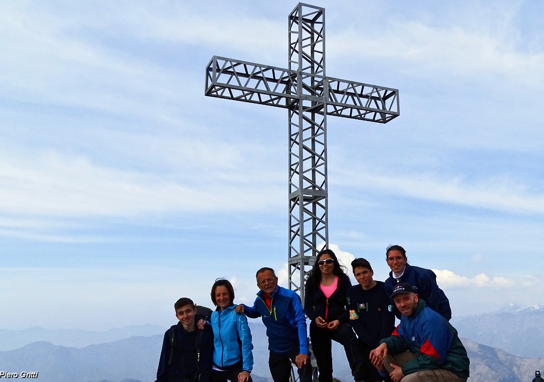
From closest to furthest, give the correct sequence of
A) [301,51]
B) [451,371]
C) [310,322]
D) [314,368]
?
1. [451,371]
2. [310,322]
3. [314,368]
4. [301,51]

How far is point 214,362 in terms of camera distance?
22.2 feet

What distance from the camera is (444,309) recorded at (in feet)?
22.3

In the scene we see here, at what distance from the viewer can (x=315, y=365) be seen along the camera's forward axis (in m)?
11.2

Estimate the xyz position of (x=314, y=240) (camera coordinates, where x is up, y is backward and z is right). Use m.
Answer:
(-1.25, -12.62, 1.07)

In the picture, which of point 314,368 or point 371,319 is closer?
point 371,319

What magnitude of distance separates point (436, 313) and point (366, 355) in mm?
1700

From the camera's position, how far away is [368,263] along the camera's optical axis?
7300mm

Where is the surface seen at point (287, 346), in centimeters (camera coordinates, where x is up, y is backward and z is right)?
(-223, -709, 23)

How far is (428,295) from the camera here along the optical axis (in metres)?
6.87

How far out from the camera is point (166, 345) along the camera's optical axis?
6709 mm

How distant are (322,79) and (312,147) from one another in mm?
2012

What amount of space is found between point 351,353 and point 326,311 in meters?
0.75

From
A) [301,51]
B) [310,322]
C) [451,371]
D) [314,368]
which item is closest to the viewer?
[451,371]

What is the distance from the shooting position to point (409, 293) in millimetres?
6117

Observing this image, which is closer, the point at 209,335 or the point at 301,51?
the point at 209,335

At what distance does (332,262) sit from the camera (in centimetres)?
735

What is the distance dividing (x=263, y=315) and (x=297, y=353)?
0.72 metres

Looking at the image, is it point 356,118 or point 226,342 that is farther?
point 356,118

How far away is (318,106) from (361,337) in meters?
7.54

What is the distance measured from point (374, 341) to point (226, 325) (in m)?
2.16

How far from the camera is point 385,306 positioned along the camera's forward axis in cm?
712

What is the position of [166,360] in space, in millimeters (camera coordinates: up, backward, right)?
(-2283, -6651, -1423)
